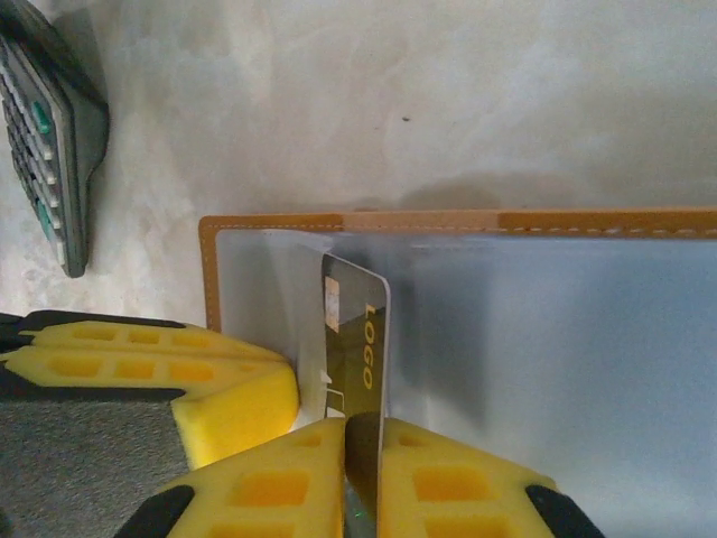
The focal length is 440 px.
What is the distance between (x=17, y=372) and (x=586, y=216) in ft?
0.367

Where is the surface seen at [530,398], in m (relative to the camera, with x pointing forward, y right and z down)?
(0.081, 0.032, 0.023)

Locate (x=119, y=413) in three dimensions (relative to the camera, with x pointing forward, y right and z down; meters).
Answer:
(0.084, -0.046, 0.027)

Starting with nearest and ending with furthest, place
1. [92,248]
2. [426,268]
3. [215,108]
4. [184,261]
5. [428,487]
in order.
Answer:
[428,487]
[426,268]
[215,108]
[184,261]
[92,248]

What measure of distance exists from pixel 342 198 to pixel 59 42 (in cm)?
20.5

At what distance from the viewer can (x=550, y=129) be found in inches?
3.02

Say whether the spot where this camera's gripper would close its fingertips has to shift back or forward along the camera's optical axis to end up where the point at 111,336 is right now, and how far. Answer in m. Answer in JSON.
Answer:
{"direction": "forward", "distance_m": 0.025}

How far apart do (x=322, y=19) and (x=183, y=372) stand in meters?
0.094

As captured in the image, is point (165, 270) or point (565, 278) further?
point (165, 270)

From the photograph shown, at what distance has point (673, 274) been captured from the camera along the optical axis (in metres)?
0.066

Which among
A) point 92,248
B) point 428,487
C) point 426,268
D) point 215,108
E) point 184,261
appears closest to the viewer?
point 428,487

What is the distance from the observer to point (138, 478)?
87mm

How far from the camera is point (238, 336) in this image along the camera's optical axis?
15.1cm

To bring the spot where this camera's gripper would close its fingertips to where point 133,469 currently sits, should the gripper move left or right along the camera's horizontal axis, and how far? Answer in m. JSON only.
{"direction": "left", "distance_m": 0.045}

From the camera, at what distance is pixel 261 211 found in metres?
0.137

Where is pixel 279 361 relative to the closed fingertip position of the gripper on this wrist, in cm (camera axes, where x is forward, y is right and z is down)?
(2.9, -2.3, -1.1)

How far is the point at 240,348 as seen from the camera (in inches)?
4.91

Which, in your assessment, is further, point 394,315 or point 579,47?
point 394,315

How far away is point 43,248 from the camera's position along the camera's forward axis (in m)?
0.328

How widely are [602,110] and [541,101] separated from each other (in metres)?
0.010

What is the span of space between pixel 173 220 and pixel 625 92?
16.1cm

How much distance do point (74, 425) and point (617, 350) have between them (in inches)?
3.81

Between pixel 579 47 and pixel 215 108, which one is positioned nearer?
pixel 579 47

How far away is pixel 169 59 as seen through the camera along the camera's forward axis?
165mm

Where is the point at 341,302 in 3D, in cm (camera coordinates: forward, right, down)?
(10.4, -0.4, 0.7)

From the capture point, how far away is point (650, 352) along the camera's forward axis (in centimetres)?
6.8

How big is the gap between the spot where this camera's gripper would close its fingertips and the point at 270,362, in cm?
3.7
